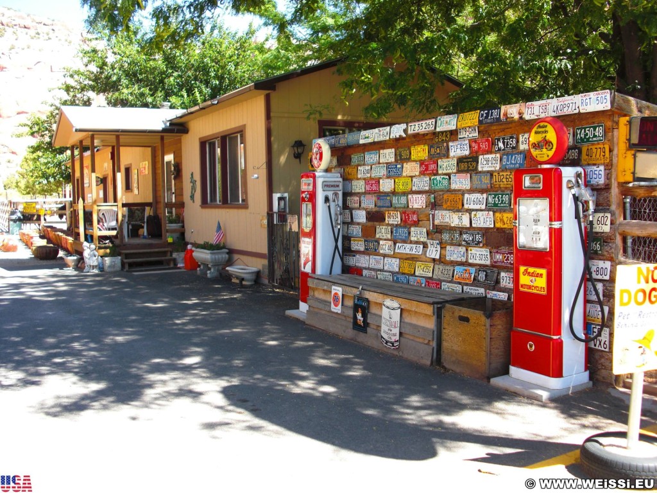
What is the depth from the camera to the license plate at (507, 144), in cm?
660.5
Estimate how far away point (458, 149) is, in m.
7.16
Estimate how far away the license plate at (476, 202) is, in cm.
698.4
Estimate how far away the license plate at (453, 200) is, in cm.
728.1
